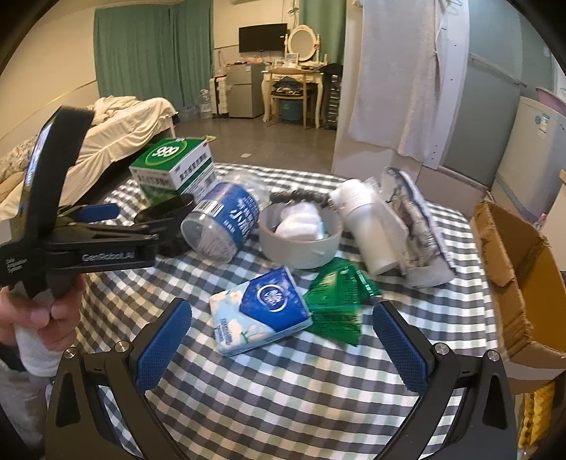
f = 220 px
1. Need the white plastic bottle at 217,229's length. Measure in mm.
99
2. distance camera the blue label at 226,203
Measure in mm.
195
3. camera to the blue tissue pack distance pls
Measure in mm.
154
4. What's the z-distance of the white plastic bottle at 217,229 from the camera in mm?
184
